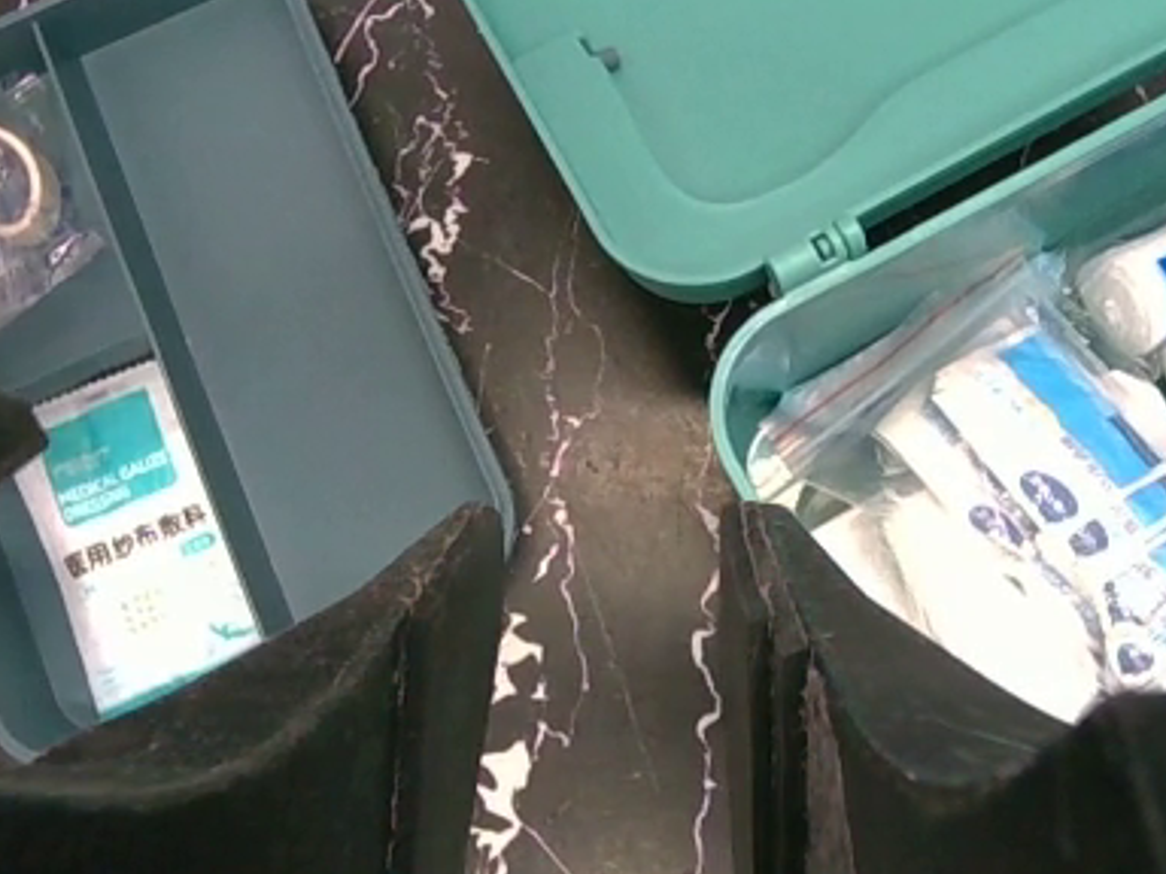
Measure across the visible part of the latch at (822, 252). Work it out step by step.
Actual span ≈ 2.0 cm
Opposite edges: (768, 282), (861, 231)
Span in pixels = √((861 − 768)² + (282 − 231)²) = 106 px
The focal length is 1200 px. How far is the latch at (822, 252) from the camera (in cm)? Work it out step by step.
Distance from the camera = focal length × actual span / span in pixels = 1200 × 2.0 / 106 = 22.6 cm
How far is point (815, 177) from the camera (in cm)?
25.5
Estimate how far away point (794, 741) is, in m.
0.085
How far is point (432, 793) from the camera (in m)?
0.103
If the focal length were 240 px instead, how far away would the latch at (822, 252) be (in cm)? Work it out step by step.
Distance from the camera = focal length × actual span / span in pixels = 240 × 2.0 / 106 = 4.5 cm
